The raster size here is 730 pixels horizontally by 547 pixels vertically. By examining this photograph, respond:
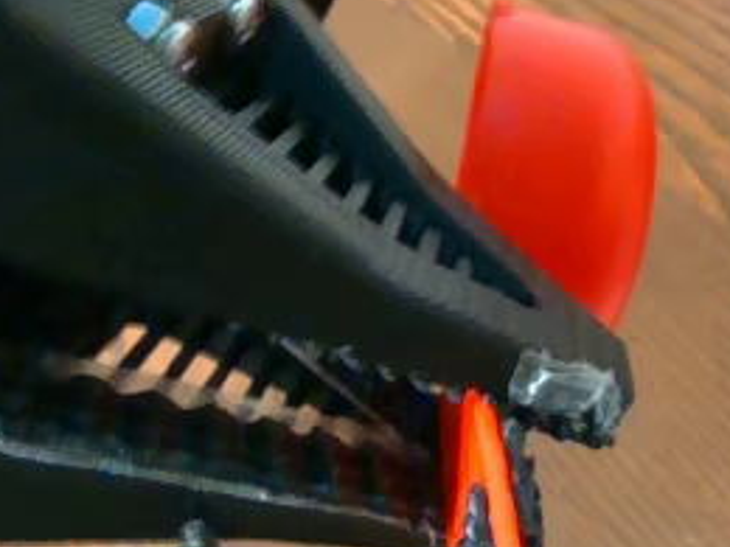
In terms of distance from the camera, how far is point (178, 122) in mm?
72

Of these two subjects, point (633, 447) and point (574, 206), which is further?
point (633, 447)

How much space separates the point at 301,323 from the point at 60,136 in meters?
0.03

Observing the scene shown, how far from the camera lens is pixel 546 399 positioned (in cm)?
9.1

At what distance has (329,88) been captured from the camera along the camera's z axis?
99mm

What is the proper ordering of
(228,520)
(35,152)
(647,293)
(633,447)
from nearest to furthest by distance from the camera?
1. (35,152)
2. (228,520)
3. (633,447)
4. (647,293)

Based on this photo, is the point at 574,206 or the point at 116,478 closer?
the point at 116,478

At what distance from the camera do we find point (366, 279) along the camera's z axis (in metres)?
0.08

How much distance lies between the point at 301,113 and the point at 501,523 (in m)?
0.05

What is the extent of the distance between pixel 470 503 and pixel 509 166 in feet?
0.15

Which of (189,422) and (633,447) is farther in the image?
(633,447)

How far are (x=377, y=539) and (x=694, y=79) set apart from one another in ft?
0.96

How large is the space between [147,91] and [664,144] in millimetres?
295

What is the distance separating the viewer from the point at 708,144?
0.32 metres

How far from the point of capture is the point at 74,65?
6.8cm

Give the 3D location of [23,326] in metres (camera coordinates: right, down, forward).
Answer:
(-0.035, 0.006, 0.103)

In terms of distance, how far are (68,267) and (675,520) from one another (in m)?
0.22

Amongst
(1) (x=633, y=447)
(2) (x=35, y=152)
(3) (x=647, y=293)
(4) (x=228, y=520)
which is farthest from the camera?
(3) (x=647, y=293)

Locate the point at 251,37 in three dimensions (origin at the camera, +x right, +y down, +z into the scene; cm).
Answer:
(-1.1, -2.5, 9.9)

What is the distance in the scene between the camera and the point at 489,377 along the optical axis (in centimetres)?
8.8

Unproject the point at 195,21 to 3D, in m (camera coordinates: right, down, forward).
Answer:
(-0.014, -0.022, 0.084)

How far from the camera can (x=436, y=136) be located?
0.43 meters

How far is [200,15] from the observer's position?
0.09 m
